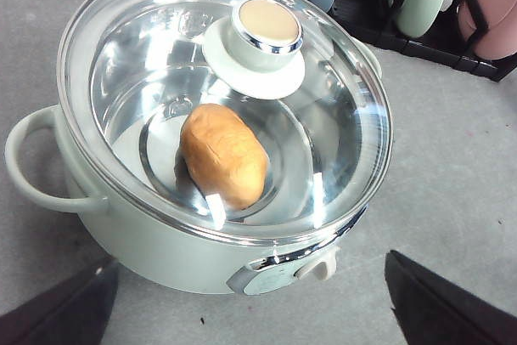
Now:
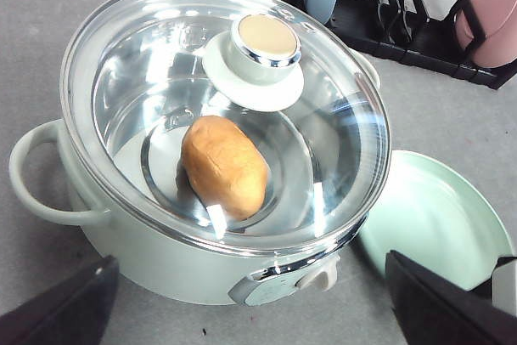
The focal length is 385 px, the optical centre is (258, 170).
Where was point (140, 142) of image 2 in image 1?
[138, 130]
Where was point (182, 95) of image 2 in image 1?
[182, 83]
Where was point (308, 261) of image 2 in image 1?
[307, 251]
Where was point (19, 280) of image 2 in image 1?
[16, 268]
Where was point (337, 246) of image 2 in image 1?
[336, 236]
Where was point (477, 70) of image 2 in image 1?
[479, 62]
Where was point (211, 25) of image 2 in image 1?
[211, 12]
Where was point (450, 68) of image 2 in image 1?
[451, 59]
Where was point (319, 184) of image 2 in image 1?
[319, 174]
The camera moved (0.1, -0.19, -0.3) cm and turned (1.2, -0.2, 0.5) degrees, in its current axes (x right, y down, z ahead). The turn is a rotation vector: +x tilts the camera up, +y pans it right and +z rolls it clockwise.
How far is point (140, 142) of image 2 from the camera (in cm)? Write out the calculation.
In image 1: (138, 130)
Lens distortion: small
With the camera's turn undone = (138, 130) rotated by (-1.2, 0.2, -0.5) degrees = (139, 139)
Disparity in y = 139 - 142 = -3 px, too small to triangulate
Depth by eye ≈ 34.7 cm
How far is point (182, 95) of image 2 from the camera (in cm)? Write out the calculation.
In image 1: (182, 83)
Lens distortion: small
With the camera's turn undone = (182, 83) rotated by (-1.2, 0.2, -0.5) degrees = (183, 92)
Disparity in y = 92 - 95 = -3 px, too small to triangulate
Depth by eye ≈ 38.0 cm
